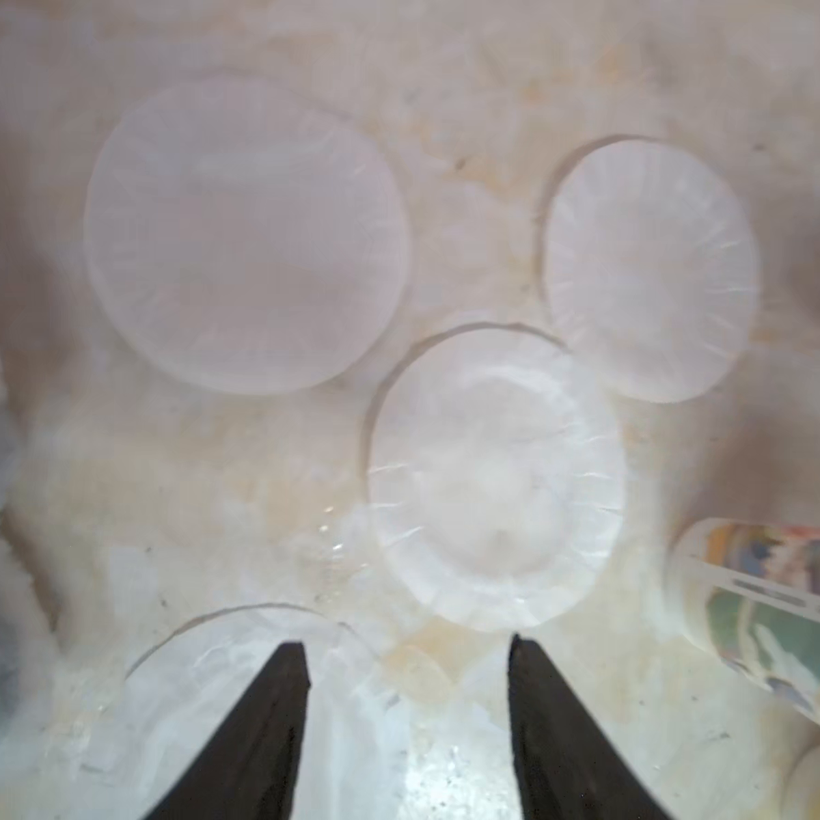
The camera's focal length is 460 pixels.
lateral correction for the round paper at (x=250, y=246) ... left
the round paper at (x=250, y=246) vertical misalignment, end effector frame (m; count up as positive) ... +0.059
the round paper at (x=250, y=246) ahead of fingertips along the gripper's axis (m) ... 0.123
